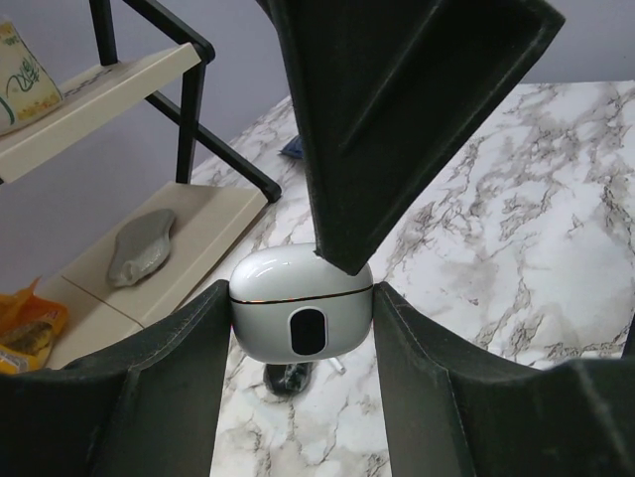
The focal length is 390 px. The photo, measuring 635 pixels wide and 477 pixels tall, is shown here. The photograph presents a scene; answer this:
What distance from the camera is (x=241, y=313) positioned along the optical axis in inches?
5.28

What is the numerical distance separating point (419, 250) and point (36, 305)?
17.71 inches

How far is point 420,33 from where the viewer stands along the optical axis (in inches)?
3.37

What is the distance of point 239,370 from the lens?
37.2 cm

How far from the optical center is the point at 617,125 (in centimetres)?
45.2

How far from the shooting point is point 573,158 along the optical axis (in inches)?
17.14

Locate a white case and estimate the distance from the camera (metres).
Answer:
(299, 283), 0.133 metres

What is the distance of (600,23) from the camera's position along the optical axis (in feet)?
1.720

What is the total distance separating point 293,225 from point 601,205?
1.121ft

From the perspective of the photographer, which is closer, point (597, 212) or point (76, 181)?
point (597, 212)

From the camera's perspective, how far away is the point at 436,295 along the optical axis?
1.186 feet

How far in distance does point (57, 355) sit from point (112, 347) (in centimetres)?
44.1

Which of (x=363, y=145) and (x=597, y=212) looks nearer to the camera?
(x=363, y=145)

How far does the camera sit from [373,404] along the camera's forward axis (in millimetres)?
305

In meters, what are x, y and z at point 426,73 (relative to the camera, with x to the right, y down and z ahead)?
(0.025, -0.041, 0.093)

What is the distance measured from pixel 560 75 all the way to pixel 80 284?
0.769 m

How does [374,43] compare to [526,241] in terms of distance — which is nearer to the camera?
[374,43]

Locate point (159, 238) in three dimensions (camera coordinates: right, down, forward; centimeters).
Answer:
(-21.5, -0.6, 51.8)
